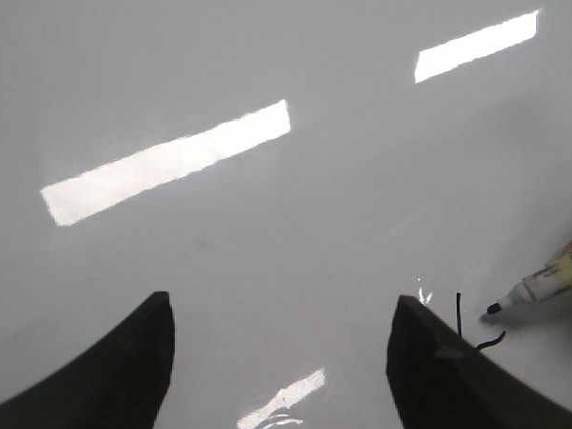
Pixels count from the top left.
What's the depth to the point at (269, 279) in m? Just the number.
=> 0.230
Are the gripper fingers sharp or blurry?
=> Dark and blurry
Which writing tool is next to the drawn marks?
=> Marker
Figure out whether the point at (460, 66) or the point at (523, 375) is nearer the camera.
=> point at (523, 375)
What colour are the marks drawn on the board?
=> The drawn marks are black.
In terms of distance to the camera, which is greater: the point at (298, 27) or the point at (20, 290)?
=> point at (298, 27)
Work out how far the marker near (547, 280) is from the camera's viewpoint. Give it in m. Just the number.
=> 0.267
